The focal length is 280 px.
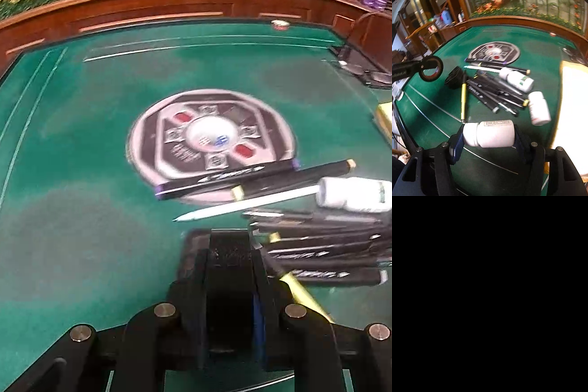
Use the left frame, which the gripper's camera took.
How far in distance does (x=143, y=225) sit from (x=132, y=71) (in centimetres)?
29.0

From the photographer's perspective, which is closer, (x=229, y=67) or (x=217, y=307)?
(x=217, y=307)

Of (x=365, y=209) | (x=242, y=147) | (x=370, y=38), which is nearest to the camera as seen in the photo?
(x=365, y=209)

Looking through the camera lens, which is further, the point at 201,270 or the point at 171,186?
the point at 171,186

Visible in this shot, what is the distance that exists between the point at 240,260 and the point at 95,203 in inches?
7.93

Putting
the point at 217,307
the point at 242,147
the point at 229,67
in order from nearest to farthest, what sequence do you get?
the point at 217,307 → the point at 242,147 → the point at 229,67

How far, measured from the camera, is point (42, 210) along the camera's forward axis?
0.26 meters

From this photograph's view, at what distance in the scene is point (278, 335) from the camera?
6.9 cm

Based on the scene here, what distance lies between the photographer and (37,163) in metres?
0.30

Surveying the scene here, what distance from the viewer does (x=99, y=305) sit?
0.20 m

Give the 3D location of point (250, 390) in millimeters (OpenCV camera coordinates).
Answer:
(35, 143, 162)

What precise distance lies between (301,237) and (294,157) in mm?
109

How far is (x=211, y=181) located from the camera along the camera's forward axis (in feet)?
0.85

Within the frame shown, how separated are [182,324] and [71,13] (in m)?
1.34

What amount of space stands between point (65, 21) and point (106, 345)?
1.35 metres

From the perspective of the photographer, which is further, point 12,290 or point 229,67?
point 229,67

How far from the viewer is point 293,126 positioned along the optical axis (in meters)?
0.33

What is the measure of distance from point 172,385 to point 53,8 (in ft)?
4.44

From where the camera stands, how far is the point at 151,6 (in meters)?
1.01

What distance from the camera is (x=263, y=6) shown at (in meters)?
1.08

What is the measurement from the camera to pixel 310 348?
5.9 cm

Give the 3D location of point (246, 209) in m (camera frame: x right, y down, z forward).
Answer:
(0.047, 0.013, 0.252)

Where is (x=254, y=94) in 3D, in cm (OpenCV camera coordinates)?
(8.2, -14.4, 36.8)
